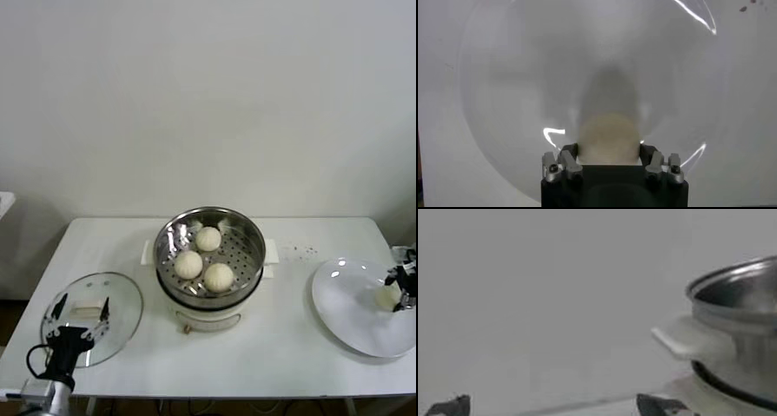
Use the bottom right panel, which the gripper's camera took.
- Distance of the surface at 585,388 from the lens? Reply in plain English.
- Somewhere near 28.3 in.
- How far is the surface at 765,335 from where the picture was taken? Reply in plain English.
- The surface at 765,335 sits about 12.1 in away.
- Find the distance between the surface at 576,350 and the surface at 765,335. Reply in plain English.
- It's about 16.8 in.
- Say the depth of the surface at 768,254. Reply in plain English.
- I'd estimate 28.0 in.
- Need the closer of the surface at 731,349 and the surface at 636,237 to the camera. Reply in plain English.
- the surface at 731,349
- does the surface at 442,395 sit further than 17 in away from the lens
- yes
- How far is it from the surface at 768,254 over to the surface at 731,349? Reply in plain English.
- Just about 16.9 in.
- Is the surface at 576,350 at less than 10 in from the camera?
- no
